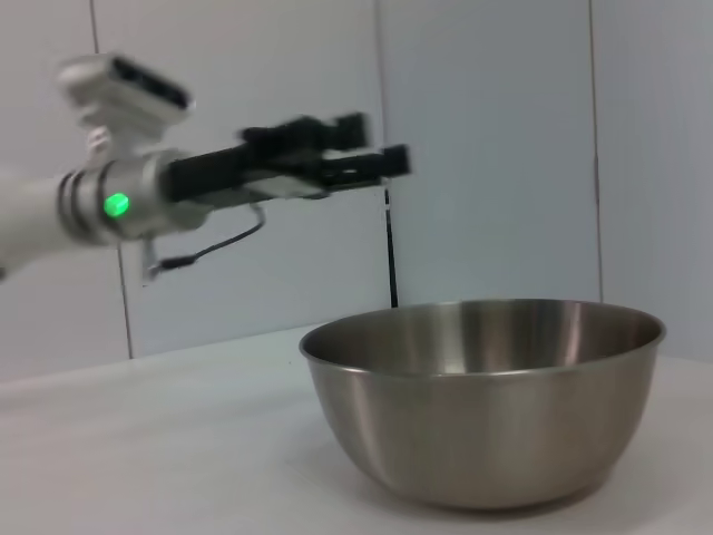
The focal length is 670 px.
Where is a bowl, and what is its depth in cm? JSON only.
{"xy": [474, 404], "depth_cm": 32.1}
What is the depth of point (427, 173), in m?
0.95
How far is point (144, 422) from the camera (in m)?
0.58
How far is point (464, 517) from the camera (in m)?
0.36
